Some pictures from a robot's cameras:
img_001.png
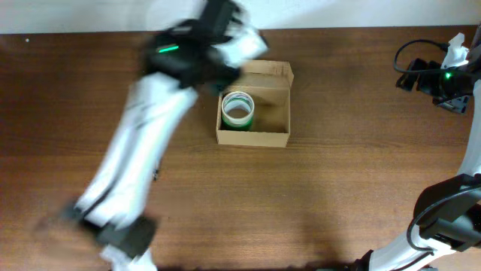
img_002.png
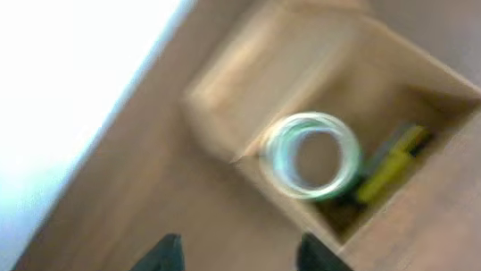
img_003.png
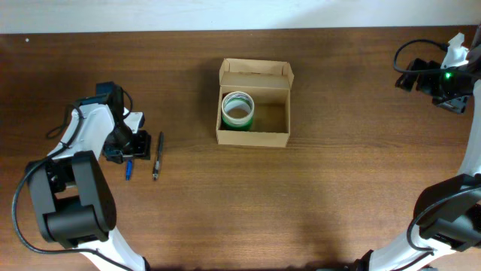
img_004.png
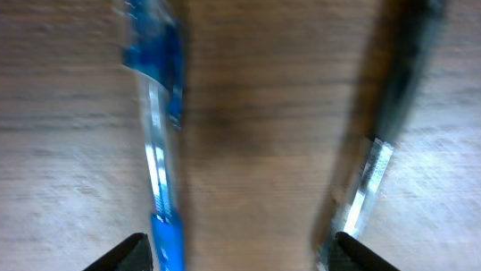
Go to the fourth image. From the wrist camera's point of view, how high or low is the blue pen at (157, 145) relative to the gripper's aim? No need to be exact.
Go 26 mm up.

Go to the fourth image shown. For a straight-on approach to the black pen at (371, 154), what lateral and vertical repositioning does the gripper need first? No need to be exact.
Move 48 mm right and 22 mm up to align with the black pen at (371, 154).

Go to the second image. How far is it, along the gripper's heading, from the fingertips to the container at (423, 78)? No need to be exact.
252 mm.

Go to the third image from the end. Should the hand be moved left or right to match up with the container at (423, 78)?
For the container at (423, 78), it's right.

